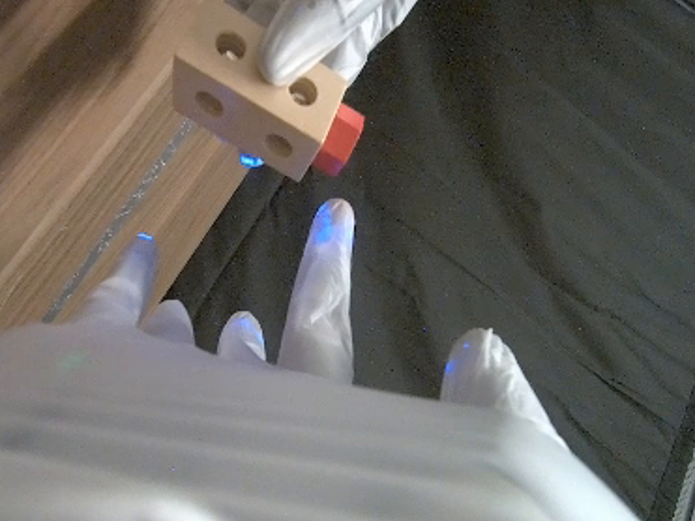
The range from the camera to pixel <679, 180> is 88.8cm.
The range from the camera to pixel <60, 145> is 22.8cm.
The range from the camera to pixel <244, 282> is 61.3cm.
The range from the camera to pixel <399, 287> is 68.2cm.
